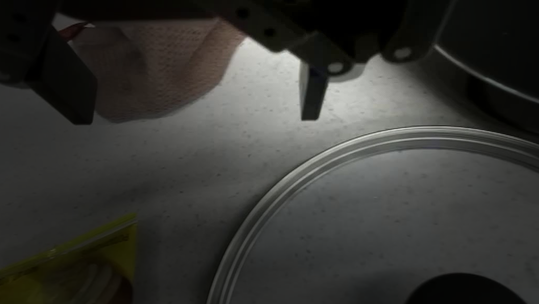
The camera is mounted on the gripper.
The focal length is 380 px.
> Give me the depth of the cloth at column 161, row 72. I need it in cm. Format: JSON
{"value_cm": 29.1}
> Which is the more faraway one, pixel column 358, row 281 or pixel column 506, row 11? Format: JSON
{"value": "pixel column 506, row 11"}
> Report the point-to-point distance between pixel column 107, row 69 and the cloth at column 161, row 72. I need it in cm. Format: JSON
{"value_cm": 7.8}
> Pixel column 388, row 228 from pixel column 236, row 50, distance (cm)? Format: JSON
{"value_cm": 21.3}
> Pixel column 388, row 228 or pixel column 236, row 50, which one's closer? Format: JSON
{"value": "pixel column 388, row 228"}
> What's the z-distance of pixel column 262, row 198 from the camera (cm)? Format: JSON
{"value_cm": 27.6}
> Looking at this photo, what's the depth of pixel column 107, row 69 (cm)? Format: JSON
{"value_cm": 33.8}
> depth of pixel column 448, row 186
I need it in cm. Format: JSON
{"value_cm": 25.6}
